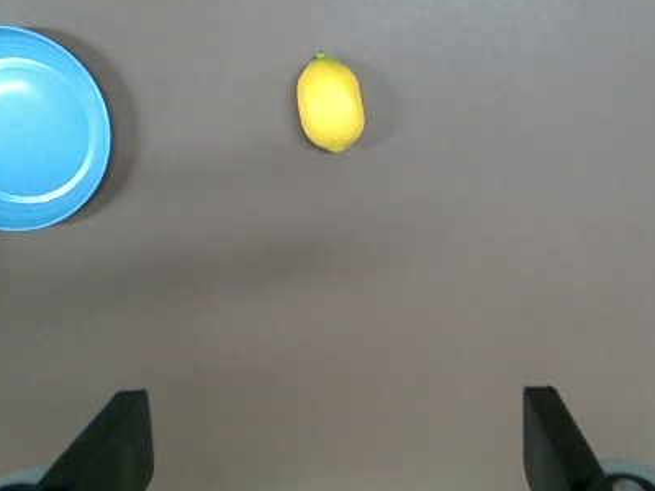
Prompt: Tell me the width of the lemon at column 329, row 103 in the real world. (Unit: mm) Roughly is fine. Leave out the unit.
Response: 60

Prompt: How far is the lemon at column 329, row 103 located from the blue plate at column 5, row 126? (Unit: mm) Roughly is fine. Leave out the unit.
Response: 327

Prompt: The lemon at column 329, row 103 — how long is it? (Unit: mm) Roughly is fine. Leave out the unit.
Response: 90

